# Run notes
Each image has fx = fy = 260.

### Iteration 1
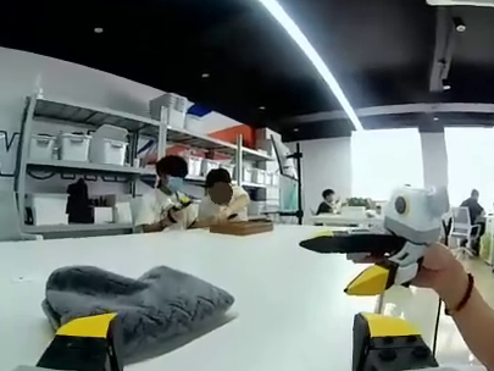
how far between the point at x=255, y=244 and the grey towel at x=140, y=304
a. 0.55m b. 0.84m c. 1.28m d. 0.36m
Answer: b.
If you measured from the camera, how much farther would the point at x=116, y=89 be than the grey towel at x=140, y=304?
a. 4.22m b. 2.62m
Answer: b.

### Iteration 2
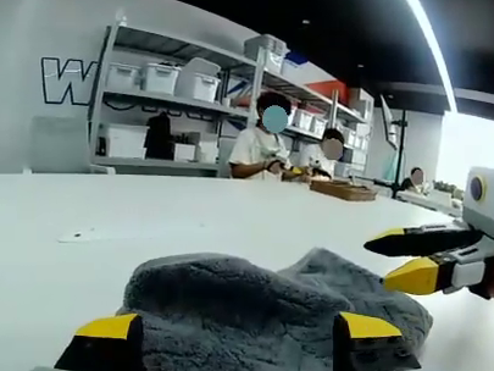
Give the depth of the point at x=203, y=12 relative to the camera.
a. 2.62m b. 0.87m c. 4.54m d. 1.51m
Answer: a.
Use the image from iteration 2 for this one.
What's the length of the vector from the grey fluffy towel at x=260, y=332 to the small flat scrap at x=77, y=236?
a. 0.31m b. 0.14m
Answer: a.
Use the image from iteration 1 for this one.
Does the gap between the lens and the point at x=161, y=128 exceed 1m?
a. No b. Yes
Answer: b.

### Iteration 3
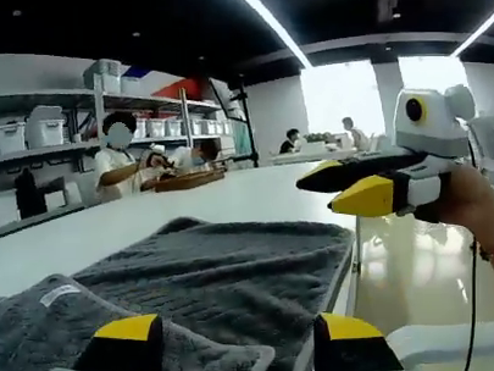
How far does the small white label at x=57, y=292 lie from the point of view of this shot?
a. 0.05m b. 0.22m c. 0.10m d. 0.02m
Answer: b.
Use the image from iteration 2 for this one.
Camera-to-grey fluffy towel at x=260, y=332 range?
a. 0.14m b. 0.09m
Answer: a.
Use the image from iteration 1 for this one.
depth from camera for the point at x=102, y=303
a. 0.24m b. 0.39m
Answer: a.

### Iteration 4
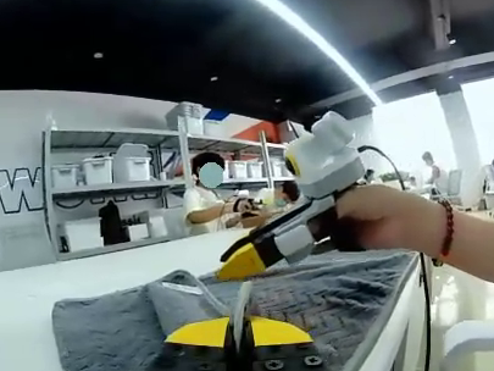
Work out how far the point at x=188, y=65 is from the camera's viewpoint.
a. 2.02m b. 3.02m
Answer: b.
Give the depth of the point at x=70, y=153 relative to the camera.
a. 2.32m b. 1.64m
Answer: a.
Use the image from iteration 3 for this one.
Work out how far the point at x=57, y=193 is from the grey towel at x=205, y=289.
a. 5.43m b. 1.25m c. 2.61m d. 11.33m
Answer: c.
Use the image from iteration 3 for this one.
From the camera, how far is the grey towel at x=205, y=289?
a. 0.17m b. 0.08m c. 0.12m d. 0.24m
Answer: d.
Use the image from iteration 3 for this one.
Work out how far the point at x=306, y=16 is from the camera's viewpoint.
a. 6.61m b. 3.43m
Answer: b.
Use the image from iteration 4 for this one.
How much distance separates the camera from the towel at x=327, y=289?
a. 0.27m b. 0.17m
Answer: a.
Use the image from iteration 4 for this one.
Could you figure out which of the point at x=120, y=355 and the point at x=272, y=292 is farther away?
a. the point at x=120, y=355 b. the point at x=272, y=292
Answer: b.
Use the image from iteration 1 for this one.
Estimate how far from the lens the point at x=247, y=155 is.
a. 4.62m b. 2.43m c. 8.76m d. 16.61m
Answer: a.
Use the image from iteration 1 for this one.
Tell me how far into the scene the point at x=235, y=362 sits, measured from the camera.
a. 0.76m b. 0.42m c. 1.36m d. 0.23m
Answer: d.
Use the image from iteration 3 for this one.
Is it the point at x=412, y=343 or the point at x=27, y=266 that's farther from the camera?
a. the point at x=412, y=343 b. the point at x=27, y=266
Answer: b.
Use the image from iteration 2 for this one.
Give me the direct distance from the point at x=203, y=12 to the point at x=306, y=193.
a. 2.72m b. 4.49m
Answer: a.
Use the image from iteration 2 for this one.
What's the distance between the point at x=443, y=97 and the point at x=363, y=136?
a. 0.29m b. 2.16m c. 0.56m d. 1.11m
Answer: b.
